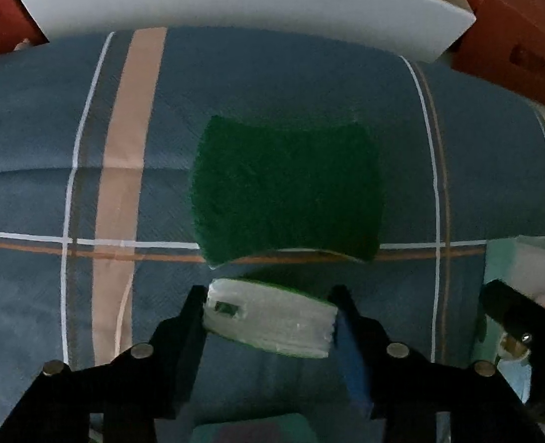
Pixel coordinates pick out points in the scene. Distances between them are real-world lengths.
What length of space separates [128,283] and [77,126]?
0.10 meters

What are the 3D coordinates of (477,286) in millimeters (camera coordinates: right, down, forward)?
(155, 50, 190)

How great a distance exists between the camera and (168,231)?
0.16 meters

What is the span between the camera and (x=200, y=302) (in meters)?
0.10

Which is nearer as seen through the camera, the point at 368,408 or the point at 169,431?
the point at 368,408

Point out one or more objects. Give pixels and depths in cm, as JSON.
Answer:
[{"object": "green sponge", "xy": [287, 192], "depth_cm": 14.5}, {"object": "plaid cover", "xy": [19, 172], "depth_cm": 14.9}, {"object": "small white pack", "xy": [268, 324], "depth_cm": 10.4}]

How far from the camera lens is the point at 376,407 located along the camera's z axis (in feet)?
0.20

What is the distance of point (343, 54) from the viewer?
201mm

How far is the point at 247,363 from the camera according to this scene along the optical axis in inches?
6.28

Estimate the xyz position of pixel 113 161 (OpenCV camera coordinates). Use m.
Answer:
(-0.094, -0.035, 0.161)

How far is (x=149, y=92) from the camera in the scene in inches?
6.75

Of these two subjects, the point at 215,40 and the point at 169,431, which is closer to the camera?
the point at 169,431

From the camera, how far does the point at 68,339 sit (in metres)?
0.14

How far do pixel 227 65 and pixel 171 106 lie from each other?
48 millimetres

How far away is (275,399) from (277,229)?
102 millimetres

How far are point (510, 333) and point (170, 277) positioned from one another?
6.91 inches

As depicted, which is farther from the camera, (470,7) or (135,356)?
(470,7)

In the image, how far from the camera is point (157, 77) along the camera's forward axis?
0.570 feet
